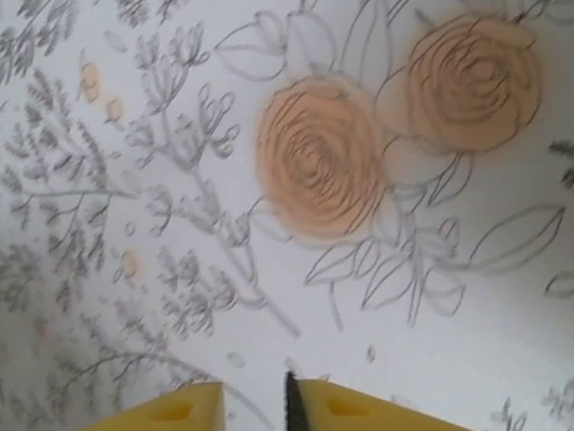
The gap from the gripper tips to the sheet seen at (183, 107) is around 0.101 m.
